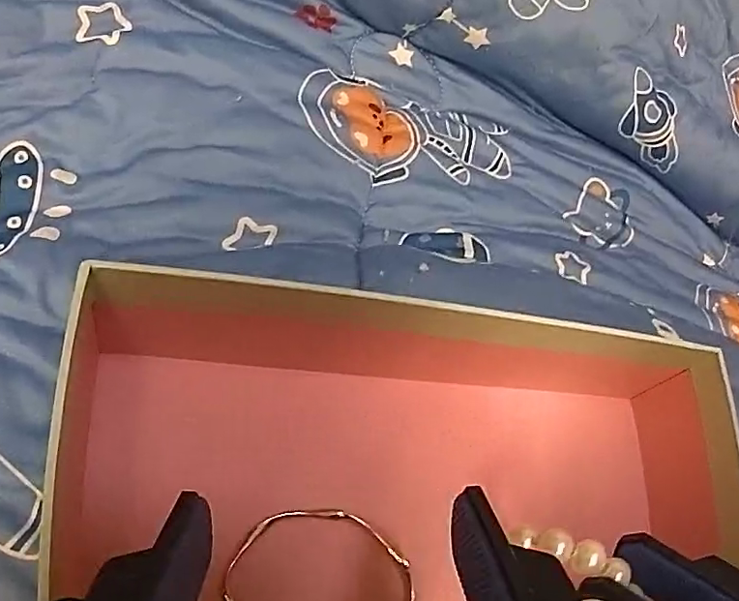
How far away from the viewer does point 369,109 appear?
0.288m

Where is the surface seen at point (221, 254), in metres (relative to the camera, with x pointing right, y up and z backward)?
(-0.055, 0.018, -0.217)

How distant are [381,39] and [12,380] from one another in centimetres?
25.2

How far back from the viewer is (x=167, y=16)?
0.795ft

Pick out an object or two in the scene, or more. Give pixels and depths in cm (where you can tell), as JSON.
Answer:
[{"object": "pink-lined box", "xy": [718, 393], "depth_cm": 17.7}, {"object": "pearl strand", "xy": [573, 552]}, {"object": "space-print quilt", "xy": [240, 84], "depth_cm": 25.2}, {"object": "thin gold bangle", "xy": [315, 592]}]

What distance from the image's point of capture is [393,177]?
0.275 m

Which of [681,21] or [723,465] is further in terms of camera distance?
[681,21]

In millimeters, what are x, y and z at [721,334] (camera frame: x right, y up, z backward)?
(198, -15, -291)

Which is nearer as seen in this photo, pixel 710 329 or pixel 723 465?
pixel 723 465

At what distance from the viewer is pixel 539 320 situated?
0.154m

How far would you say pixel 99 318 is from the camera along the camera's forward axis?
0.137 m

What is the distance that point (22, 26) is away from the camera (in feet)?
0.656

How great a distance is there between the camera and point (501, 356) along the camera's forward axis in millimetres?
173

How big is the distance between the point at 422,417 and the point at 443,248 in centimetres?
10.3

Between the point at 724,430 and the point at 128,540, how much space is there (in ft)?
0.615

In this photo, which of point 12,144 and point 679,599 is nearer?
point 679,599

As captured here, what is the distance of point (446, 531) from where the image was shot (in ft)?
0.550

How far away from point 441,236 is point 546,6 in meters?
0.151
